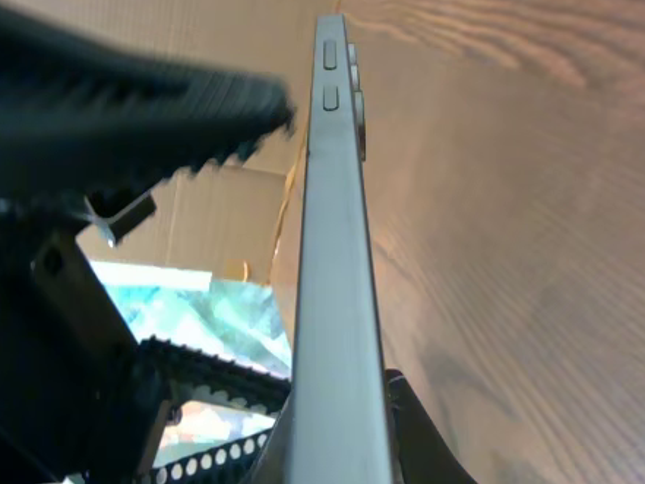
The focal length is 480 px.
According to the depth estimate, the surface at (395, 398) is 0.08 m from the camera.
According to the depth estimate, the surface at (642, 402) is 0.20 m from the camera.
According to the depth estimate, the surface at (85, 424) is 0.14 m from the camera.
